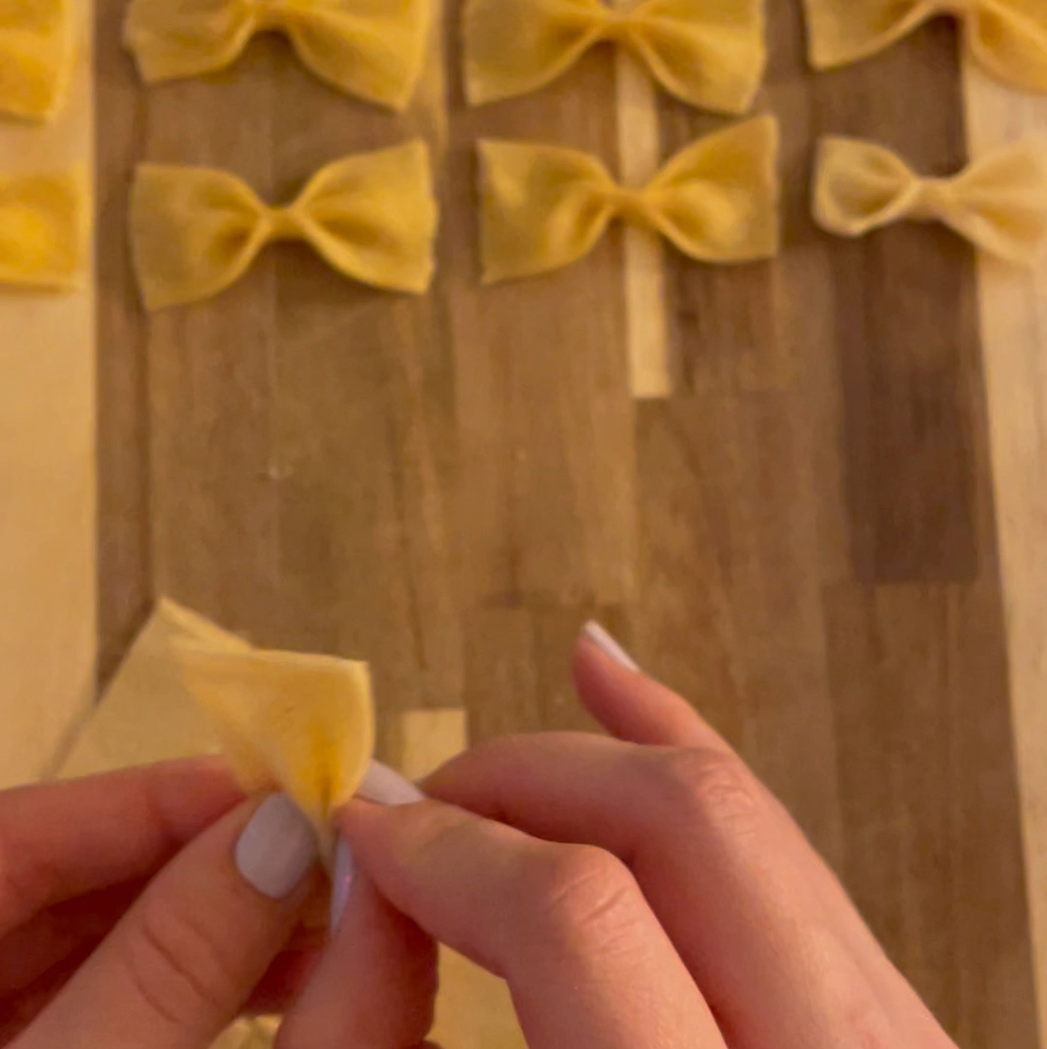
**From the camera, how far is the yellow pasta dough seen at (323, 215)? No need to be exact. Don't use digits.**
Ten inches

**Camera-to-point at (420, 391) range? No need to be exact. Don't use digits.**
Ten inches

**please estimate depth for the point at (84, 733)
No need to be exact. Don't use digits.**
Nine inches

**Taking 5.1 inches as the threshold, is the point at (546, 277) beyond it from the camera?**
Yes

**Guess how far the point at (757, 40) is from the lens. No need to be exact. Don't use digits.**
Ten inches

